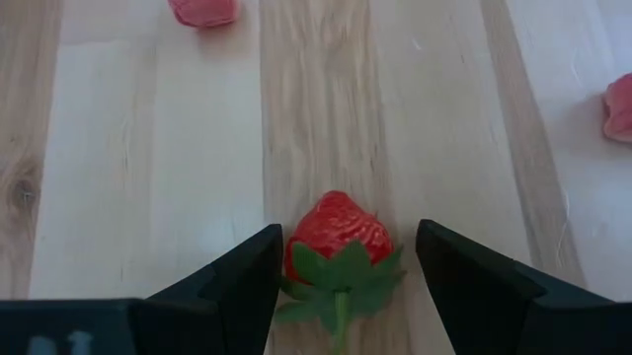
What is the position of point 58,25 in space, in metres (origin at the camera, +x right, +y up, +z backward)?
(-0.118, 0.071, -0.143)

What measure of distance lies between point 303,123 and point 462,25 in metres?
0.077

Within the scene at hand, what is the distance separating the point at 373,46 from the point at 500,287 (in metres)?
0.103

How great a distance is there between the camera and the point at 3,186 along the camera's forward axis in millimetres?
130

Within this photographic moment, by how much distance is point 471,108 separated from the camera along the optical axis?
123 millimetres

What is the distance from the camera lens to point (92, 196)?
0.127 m

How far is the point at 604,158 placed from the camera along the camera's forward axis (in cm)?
11.7

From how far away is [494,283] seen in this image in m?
0.066

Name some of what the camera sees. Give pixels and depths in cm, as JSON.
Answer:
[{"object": "red toy strawberry", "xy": [336, 237], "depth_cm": 9.2}]

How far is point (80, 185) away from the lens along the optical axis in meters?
0.128

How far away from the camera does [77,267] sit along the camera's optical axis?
0.401ft

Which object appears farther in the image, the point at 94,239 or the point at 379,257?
the point at 94,239

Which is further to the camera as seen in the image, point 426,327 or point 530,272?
point 426,327

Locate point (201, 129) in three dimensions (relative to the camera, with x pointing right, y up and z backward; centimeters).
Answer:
(-4.7, 2.1, -12.9)

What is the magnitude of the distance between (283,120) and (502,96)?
0.281 feet

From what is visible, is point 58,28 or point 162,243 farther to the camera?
point 58,28

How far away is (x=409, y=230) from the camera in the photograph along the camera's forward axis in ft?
0.382

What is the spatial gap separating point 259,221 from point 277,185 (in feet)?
0.050
